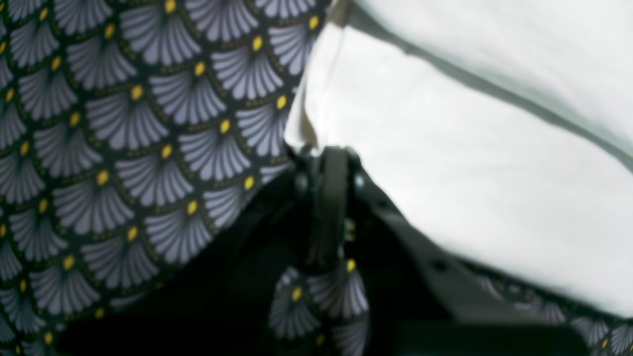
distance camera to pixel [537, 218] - 12 cm
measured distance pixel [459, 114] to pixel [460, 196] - 4 cm
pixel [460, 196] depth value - 12 cm
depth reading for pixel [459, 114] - 12 cm
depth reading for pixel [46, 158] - 11 cm
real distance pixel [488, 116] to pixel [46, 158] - 19 cm
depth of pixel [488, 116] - 12 cm
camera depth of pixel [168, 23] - 11 cm
